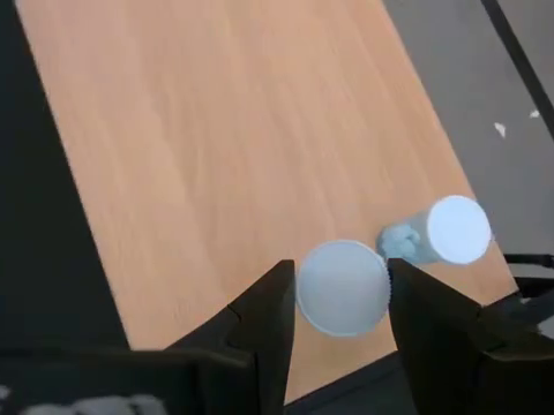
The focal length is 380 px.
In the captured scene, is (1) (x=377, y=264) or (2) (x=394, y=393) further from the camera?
(2) (x=394, y=393)

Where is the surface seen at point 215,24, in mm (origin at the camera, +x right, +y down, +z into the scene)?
(-34, -102, 211)

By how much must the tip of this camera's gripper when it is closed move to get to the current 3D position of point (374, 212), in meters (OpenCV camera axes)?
(0.034, -0.016, 0.088)

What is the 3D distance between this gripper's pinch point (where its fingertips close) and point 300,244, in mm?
82

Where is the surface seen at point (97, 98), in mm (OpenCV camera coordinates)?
(-91, -56, 197)

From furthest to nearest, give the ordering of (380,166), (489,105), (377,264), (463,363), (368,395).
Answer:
1. (489,105)
2. (380,166)
3. (368,395)
4. (377,264)
5. (463,363)

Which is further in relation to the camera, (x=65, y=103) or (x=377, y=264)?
(x=65, y=103)

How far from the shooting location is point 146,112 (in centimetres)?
19.8

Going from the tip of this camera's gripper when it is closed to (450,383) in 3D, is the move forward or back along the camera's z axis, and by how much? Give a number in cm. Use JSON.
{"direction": "back", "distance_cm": 4.2}

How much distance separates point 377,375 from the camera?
7.15 inches

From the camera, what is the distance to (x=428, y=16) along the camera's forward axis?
1400mm

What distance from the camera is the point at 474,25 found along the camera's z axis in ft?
4.634

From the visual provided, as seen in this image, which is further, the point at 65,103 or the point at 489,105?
the point at 489,105

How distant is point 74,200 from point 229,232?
0.076m

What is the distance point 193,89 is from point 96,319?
124mm

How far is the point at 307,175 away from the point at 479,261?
0.345 feet

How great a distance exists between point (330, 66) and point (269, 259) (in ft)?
0.376

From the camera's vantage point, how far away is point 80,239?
0.607ft

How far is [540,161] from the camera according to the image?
1.322 metres

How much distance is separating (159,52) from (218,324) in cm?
18.0

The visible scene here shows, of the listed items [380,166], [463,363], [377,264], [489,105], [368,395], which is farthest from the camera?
[489,105]

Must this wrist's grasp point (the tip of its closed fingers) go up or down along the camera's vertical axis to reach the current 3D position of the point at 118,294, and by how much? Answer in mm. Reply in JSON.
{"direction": "down", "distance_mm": 21}

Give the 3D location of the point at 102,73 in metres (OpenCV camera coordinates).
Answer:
(-0.090, -0.070, 0.200)

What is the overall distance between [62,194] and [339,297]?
154 mm

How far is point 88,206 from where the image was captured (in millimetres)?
186

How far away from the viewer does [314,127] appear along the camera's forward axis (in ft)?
0.667

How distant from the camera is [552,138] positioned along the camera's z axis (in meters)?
1.346
